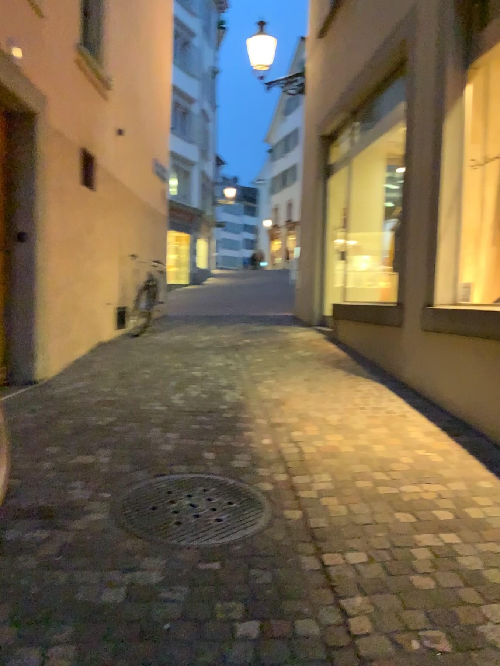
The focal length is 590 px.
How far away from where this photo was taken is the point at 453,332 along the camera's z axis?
12.8 ft

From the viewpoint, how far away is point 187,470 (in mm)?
3076

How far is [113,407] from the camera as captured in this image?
4065 millimetres

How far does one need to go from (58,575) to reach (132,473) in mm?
942

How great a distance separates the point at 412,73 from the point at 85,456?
11.7 feet

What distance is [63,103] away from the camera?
4772 millimetres

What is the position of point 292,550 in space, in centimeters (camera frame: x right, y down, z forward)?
(17, 86, 235)

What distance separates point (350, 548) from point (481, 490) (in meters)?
0.89

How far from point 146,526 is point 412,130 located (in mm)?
3486

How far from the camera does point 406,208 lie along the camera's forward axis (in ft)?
14.9

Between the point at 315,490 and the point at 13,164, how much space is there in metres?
3.25

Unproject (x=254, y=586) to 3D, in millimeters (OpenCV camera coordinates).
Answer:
(15, 890, 2078)

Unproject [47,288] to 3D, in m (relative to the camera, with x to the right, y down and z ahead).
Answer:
(-1.59, -0.35, 4.64)

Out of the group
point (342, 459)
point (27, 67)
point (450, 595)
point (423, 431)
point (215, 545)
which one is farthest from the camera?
point (27, 67)

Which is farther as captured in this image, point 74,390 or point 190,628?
point 74,390

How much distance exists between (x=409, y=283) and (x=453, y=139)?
43.6 inches

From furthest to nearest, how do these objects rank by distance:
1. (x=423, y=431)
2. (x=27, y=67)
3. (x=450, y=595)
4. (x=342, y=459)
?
(x=27, y=67), (x=423, y=431), (x=342, y=459), (x=450, y=595)

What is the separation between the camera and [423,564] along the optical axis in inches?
88.2

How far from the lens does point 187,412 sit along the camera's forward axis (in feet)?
13.4

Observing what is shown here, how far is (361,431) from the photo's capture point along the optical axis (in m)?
3.74

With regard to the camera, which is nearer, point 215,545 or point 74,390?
point 215,545

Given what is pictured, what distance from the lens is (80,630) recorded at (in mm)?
1778

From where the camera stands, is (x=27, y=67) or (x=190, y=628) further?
(x=27, y=67)
